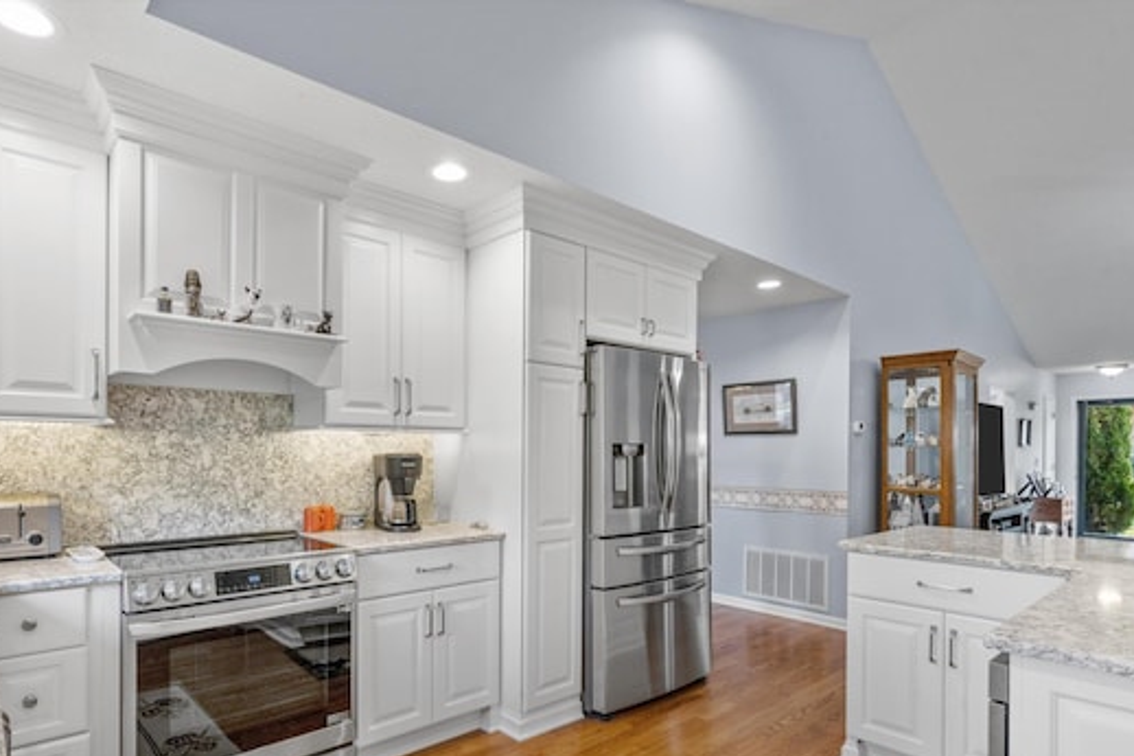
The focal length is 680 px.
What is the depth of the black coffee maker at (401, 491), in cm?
314.6
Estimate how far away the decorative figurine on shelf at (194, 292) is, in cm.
238.7
